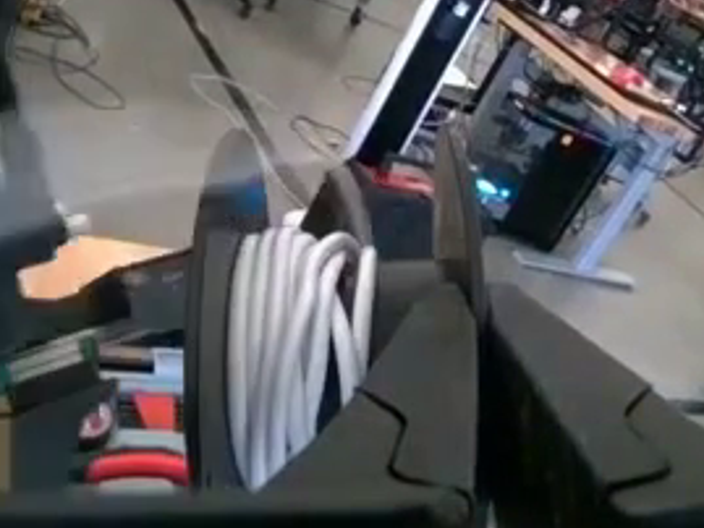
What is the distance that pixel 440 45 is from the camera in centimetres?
237.6

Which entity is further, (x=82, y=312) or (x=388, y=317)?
(x=82, y=312)

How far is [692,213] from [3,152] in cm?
523.2

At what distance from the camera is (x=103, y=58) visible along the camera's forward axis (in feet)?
10.15

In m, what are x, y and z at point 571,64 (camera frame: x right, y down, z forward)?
(0.836, -0.761, 3.093)

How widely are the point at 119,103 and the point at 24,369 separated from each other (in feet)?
9.19

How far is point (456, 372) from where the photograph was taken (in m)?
0.08

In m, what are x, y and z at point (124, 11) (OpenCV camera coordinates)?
(-0.980, -1.095, 3.578)

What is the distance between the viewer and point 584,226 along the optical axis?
3639 millimetres

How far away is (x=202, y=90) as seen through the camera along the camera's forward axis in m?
3.26

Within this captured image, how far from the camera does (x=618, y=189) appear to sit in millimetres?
3555

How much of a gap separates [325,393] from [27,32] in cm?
321.2

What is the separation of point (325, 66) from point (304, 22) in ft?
1.90

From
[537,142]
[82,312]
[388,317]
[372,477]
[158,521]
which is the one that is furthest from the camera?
[537,142]

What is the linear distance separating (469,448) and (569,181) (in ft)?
11.29

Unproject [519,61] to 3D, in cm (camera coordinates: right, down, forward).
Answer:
(73.9, -89.4, 359.8)

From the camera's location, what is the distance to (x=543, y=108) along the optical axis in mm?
3421

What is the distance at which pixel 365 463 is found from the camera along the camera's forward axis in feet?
0.20

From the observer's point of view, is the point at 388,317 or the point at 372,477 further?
the point at 388,317

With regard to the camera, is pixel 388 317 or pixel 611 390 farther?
pixel 388 317

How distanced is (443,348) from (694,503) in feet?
0.10

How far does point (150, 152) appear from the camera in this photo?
2.69 metres

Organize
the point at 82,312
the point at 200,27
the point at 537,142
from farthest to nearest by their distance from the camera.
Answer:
the point at 200,27, the point at 537,142, the point at 82,312
